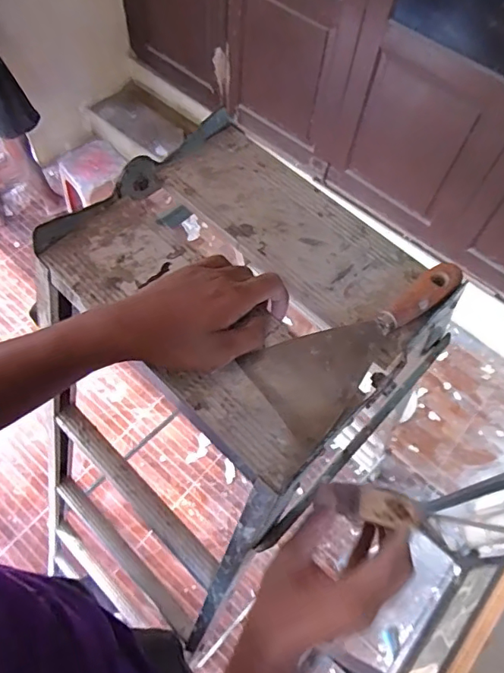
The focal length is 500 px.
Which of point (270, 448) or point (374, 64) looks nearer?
point (270, 448)

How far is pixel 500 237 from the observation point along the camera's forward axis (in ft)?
7.293

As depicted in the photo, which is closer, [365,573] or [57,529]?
[365,573]

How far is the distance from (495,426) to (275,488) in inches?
92.09

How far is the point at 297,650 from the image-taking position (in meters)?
0.369

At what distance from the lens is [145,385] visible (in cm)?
235.5

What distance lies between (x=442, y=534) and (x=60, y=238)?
86.50 inches

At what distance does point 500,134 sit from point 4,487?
8.130ft

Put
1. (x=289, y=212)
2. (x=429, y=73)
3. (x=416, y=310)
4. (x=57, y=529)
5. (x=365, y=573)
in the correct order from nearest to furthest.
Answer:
(x=365, y=573), (x=416, y=310), (x=289, y=212), (x=57, y=529), (x=429, y=73)

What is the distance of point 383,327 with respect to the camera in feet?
1.343

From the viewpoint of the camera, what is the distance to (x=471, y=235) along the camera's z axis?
92.51 inches

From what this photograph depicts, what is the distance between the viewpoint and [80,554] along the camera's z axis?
1109mm

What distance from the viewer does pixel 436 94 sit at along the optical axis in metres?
2.056

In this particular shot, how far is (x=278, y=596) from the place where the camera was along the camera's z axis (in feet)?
1.212

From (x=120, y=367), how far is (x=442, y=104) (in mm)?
1807

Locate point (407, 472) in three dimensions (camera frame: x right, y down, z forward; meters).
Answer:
(0.712, 0.625, 2.288)

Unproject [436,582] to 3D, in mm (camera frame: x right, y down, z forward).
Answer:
(753, 1003, 2033)

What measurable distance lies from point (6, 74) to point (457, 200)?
2.034 meters

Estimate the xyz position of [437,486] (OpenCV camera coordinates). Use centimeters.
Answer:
(82.4, 66.6, 221.7)

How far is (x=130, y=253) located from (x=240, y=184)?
131mm

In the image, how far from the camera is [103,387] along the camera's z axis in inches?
92.16

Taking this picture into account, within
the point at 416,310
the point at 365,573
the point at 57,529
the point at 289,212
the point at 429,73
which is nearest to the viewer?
the point at 365,573

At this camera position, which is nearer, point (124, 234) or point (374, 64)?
point (124, 234)
